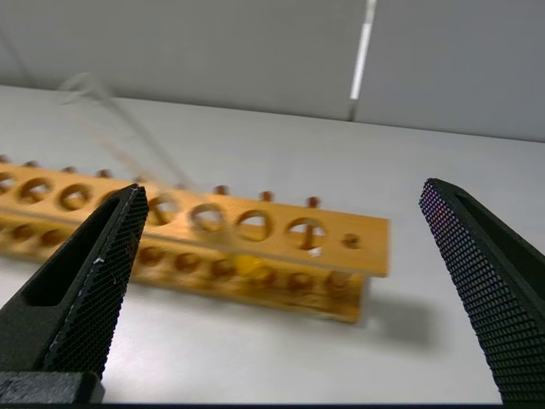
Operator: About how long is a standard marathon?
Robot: A standard marathon is about 42.2 kilometres long.
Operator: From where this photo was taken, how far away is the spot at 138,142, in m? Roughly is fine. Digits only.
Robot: 0.39
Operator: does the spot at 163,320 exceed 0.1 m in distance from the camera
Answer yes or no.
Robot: yes
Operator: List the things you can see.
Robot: Orange rack with holes, white table, grey panels, black gripper fingers
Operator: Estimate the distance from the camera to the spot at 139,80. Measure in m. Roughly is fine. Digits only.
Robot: 0.42
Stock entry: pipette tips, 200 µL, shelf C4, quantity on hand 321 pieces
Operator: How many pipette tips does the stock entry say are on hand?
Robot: 321 pieces
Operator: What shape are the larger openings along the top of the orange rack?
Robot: Round
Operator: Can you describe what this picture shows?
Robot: An orange rack with rows of round holes sits on a white surface in front of grey panels, with black textured gripper fingers at either side.
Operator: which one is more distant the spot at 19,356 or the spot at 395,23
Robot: spot at 395,23
